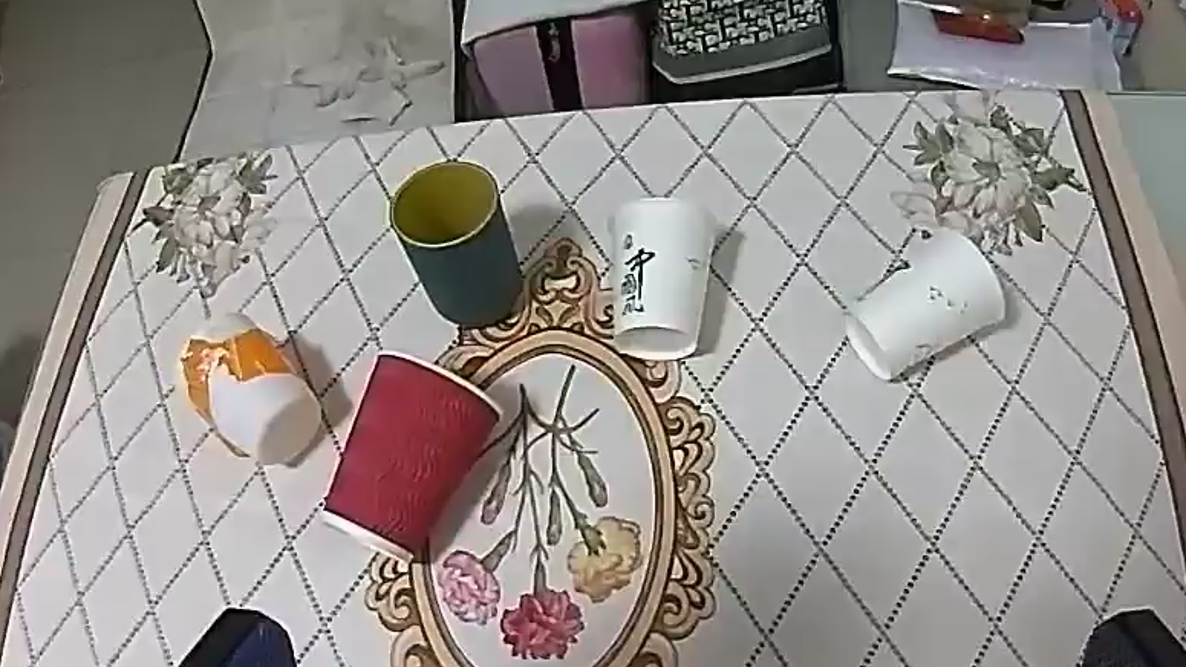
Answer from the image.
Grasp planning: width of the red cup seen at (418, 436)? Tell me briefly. To grasp the red cup seen at (418, 436), the gripper must open about 8.0 cm.
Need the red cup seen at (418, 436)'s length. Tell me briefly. The maximum extent of the red cup seen at (418, 436) is roughly 12.2 cm.
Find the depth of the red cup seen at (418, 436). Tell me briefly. The red cup seen at (418, 436) appears at a camera distance of 57.7 cm.
